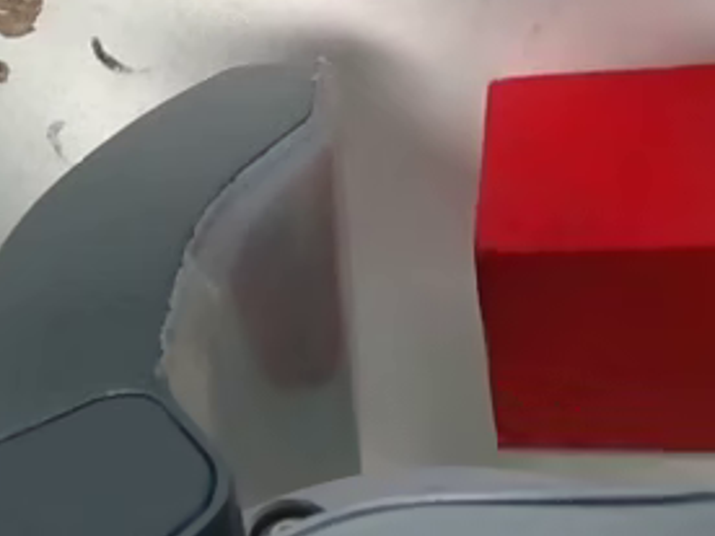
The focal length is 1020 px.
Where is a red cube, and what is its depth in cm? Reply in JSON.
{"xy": [638, 213], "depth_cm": 12.4}
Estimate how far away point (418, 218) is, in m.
0.175
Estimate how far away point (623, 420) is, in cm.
13.6
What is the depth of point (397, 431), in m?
0.210
